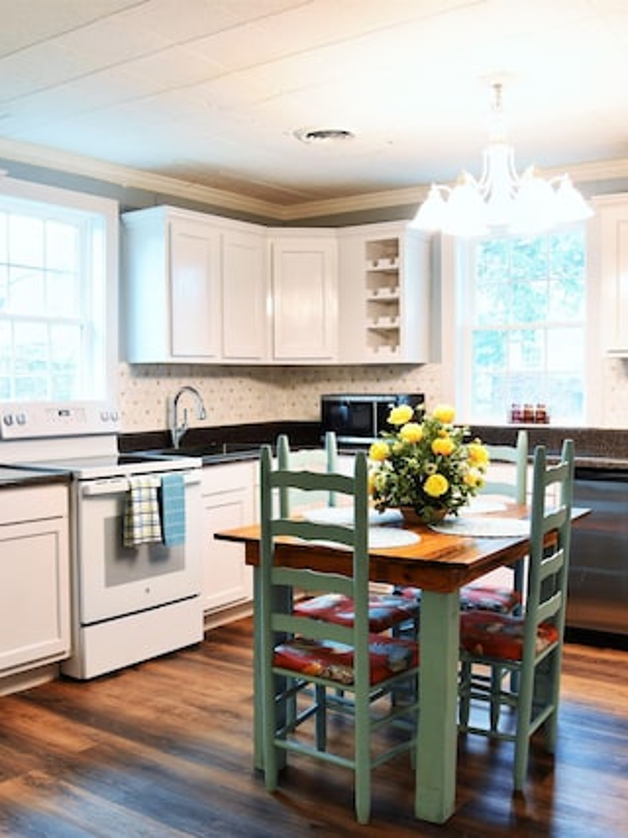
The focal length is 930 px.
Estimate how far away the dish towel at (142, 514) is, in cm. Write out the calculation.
Endpoints: (141, 475), (143, 545)
Actual size ≈ 29.1 cm
Size in pixels = sqrt((143 - 141)^2 + (545 - 475)^2) = 70 px
Distance = focal length * actual size / size in pixels = 930 * 29.1 / 70 = 386.6 cm
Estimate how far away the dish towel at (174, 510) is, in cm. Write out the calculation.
Endpoints: (172, 473), (173, 546)
Actual size ≈ 31.4 cm
Size in pixels = sqrt((173 - 172)^2 + (546 - 473)^2) = 73 px
Distance = focal length * actual size / size in pixels = 930 * 31.4 / 73 = 400.0 cm
